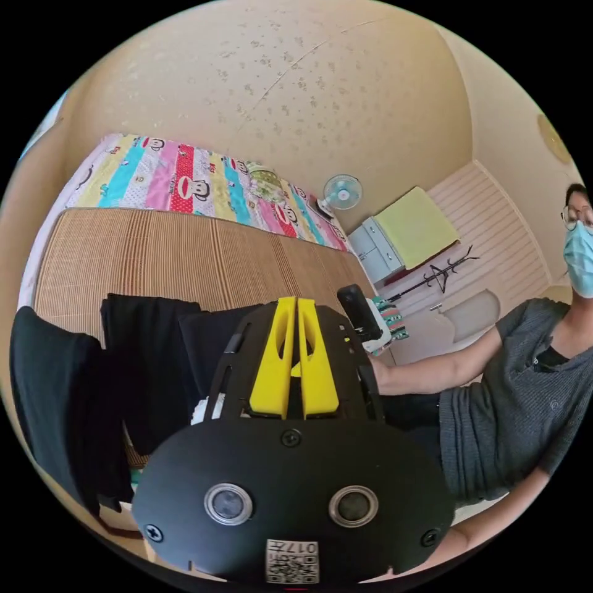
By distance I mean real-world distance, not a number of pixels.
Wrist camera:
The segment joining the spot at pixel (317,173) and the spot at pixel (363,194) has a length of 35.7 in.
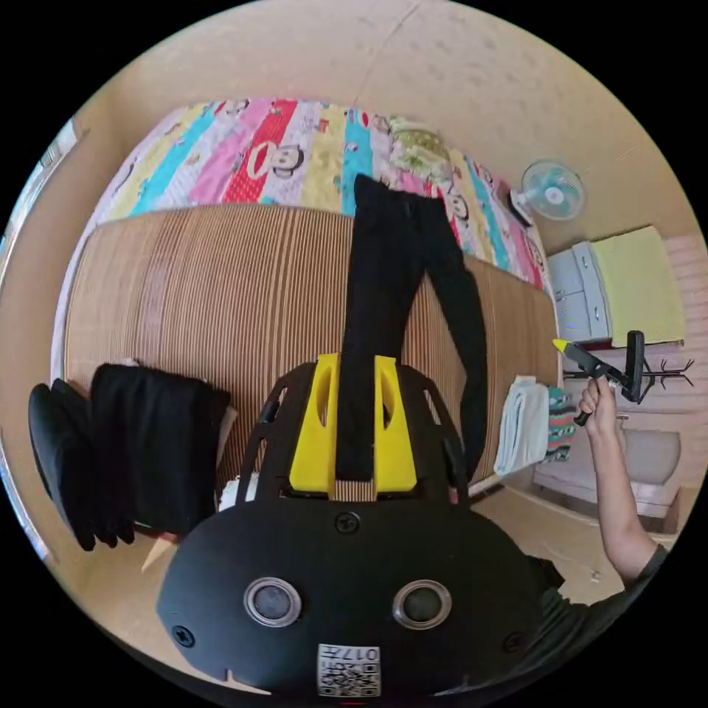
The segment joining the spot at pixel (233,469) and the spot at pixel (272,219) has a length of 27.4 in.
